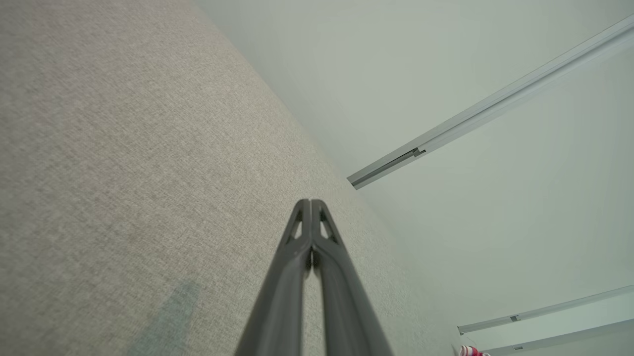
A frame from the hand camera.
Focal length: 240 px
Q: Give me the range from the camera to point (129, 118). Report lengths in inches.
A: 6.5in
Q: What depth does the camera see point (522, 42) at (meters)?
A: 0.530m
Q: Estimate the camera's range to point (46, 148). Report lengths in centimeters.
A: 12.1cm
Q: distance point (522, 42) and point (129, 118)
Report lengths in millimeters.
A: 755mm
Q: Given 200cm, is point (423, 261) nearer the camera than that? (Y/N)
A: Y
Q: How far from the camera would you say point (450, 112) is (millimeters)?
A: 646mm
